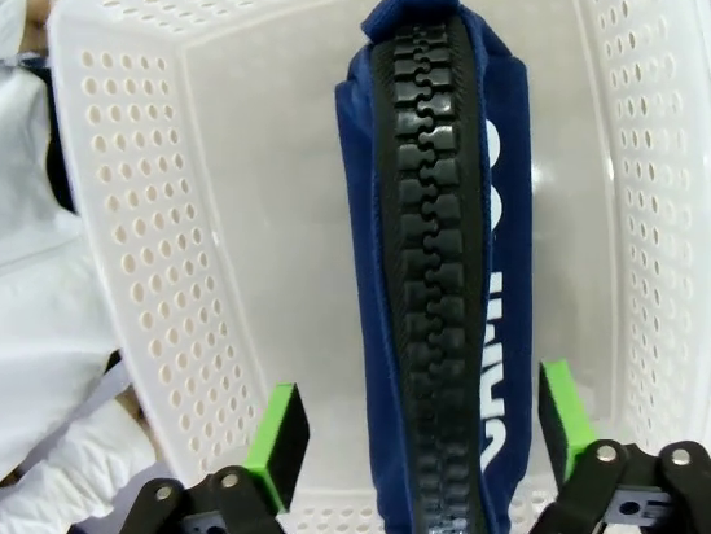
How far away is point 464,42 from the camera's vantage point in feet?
0.348

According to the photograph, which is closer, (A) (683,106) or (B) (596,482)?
(B) (596,482)

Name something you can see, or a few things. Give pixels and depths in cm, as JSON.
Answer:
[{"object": "pouch", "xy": [430, 267], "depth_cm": 11.4}]

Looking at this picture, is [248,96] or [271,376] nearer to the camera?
[248,96]

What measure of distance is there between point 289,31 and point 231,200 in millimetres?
82

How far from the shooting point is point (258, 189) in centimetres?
21.1

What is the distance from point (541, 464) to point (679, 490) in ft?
0.536

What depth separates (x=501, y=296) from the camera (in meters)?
0.180

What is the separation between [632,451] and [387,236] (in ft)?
0.264

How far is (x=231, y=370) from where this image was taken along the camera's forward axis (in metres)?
0.222

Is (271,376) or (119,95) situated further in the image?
(271,376)

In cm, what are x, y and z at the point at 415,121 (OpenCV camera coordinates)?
(1.4, -3.5, 10.7)

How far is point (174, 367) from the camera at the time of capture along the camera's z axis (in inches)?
7.42

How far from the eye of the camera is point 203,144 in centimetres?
21.0

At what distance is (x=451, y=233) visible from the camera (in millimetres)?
112

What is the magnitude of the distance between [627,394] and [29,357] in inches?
14.96

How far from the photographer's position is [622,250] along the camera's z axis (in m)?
0.186

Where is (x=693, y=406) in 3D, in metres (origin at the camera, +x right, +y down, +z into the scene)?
(0.120, 0.051, 0.132)
